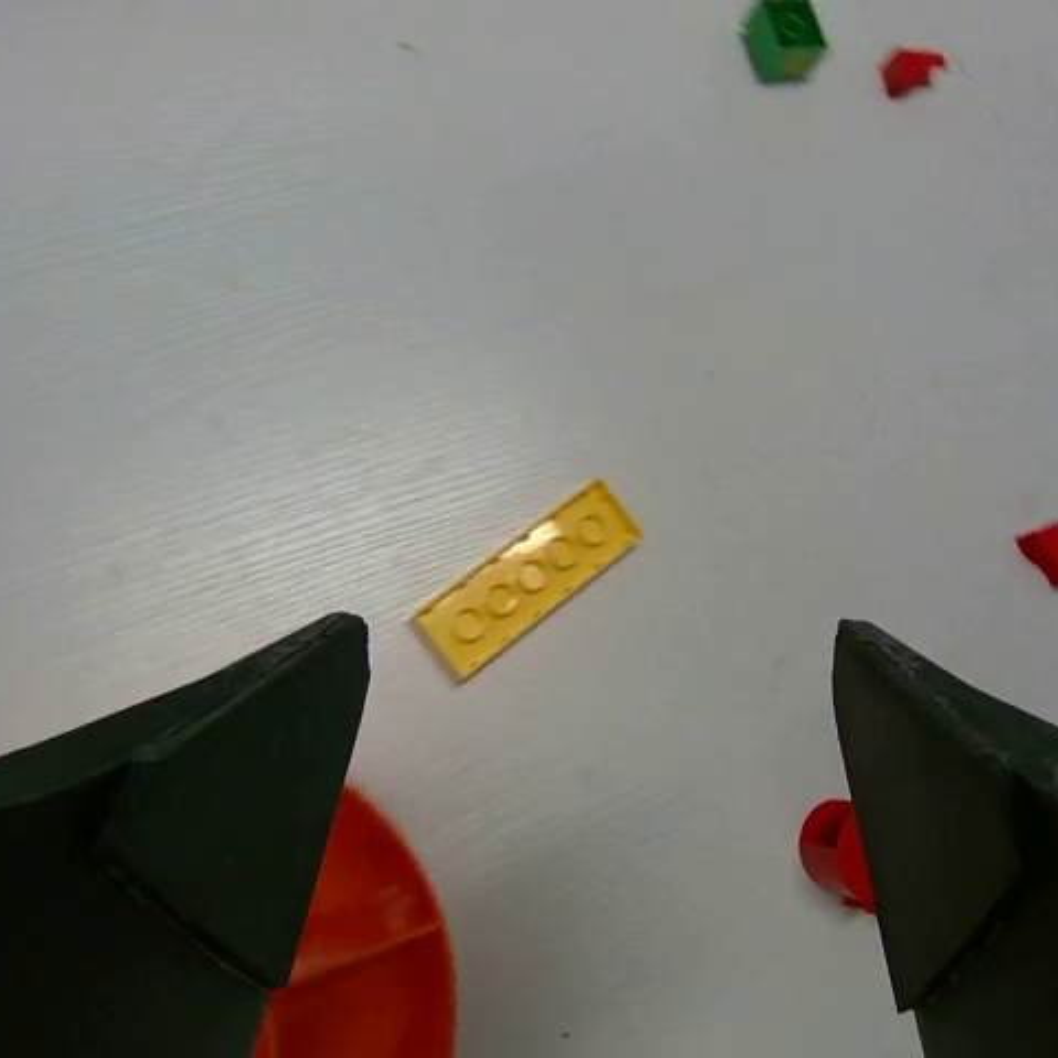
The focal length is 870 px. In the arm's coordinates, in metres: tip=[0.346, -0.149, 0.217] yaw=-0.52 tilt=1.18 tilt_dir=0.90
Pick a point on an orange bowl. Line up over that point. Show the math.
Orange bowl: at (371, 992)
Where the gripper would land: (443, 713)
Gap right in the image ≈ -0.025 m
Gap up in the image ≈ -0.081 m
Image right, in the arm's axes = (cos(yaw), sin(yaw)) = (cos(-0.52), sin(-0.52)) = (0.868, -0.497)
Image up, in the arm's axes = (-sin(yaw), cos(yaw)) = (0.497, 0.868)
Move = gap right × image right + gap up × image up = -0.025 × (0.868, -0.497) + (-0.081) × (0.497, 0.868) = (-0.062, -0.058) m
Goal = tip + move = (0.346, -0.149) + (-0.062, -0.058) = (0.284, -0.207) m
Length of the move = √((-0.062)² + (-0.058)²) = 0.085 m
Lined up already (within 0.02 m)? 0.085 ≥ 0.02, so no
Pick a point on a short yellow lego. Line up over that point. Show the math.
Short yellow lego: at (474, 618)
Where the gripper would land: (443, 713)
Gap right in the image ≈ 0.009 m
Gap up in the image ≈ 0.036 m
Image right, in the arm's axes = (cos(yaw), sin(yaw)) = (cos(-0.52), sin(-0.52)) = (0.868, -0.497)
Image up, in the arm's axes = (-sin(yaw), cos(yaw)) = (0.497, 0.868)
Move = gap right × image right + gap up × image up = 0.009 × (0.868, -0.497) + 0.036 × (0.497, 0.868) = (0.026, 0.027) m
Goal = tip + move = (0.346, -0.149) + (0.026, 0.027) = (0.372, -0.122) m
Length of the move = √(0.026² + 0.027²) = 0.037 m
Lined up already (within 0.02 m)? 0.037 ≥ 0.02, so no
